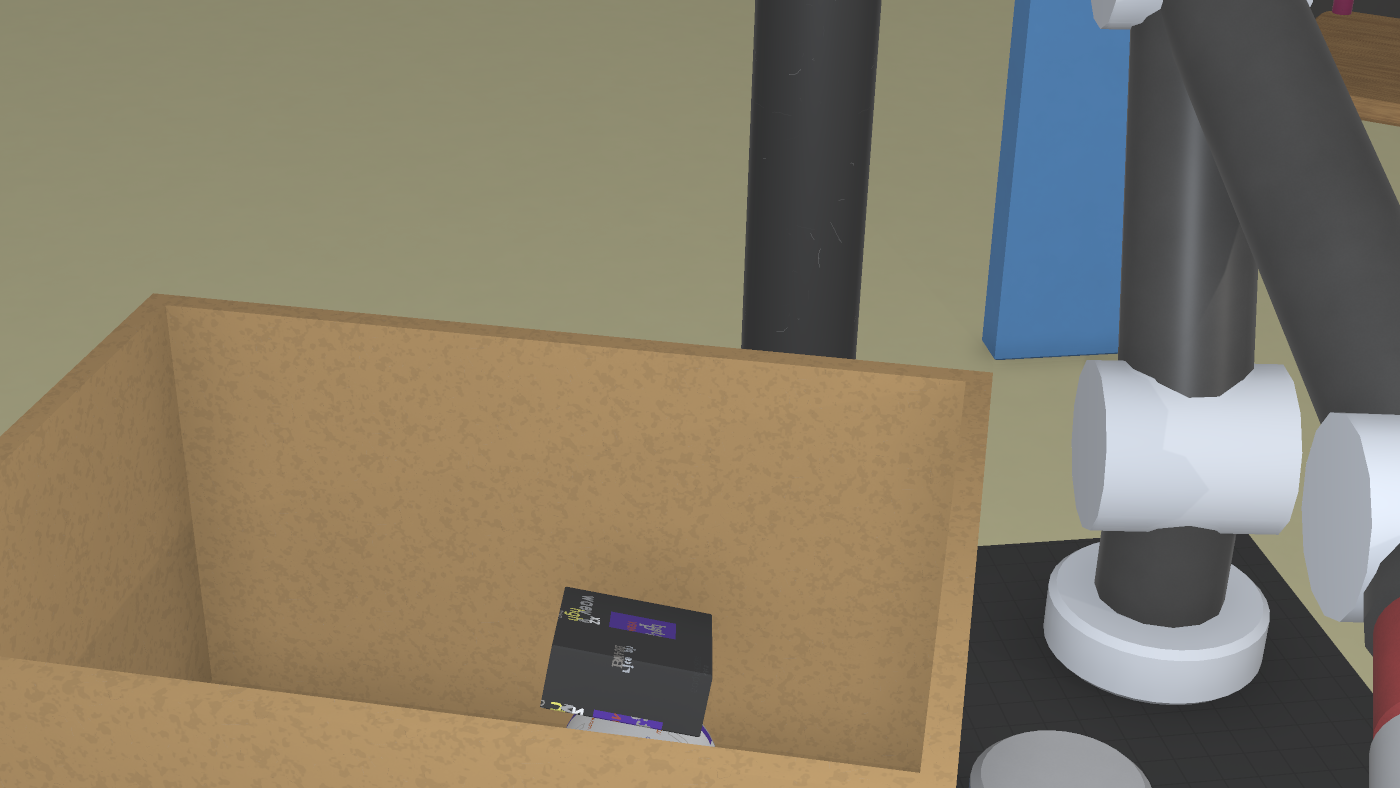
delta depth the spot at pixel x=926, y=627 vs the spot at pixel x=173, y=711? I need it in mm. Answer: approximately 276 mm
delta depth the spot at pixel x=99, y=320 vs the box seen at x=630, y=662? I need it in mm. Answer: approximately 2017 mm
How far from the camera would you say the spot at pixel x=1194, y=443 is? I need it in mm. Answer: approximately 936 mm
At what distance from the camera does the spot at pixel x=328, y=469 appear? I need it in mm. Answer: approximately 915 mm
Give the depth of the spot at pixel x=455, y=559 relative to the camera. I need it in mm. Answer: approximately 926 mm
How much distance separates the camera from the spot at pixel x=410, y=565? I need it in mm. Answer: approximately 932 mm
